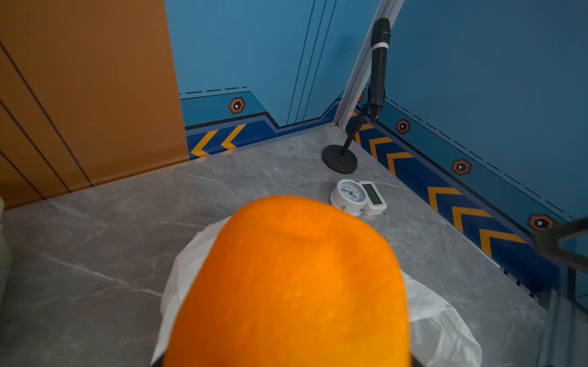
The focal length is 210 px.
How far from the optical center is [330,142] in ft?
2.346

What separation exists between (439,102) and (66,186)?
919 millimetres

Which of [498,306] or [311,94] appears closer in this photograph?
[498,306]

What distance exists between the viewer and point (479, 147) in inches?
21.38

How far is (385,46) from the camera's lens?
1.609 ft

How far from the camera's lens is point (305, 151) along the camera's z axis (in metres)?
0.651

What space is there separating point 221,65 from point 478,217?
776 millimetres

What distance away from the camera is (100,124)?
0.382 meters

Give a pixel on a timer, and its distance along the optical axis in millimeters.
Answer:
(374, 196), 540 millimeters

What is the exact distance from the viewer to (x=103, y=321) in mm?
294

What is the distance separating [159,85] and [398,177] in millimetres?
751

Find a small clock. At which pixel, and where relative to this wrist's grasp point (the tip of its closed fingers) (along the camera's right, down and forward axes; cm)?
(350, 195), offset (15.8, -1.6, 41.6)

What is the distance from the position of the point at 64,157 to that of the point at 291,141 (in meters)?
0.520

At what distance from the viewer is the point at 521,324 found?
0.429m

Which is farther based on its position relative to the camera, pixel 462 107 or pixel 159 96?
pixel 462 107

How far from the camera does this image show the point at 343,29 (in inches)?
22.77

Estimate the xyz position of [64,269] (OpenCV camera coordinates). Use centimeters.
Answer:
(-34.9, 13.2, 32.3)

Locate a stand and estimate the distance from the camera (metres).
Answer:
[340,160], 0.635 metres

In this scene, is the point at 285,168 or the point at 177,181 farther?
the point at 285,168

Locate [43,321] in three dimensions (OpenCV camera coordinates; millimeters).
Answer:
(-333, 181, 281)
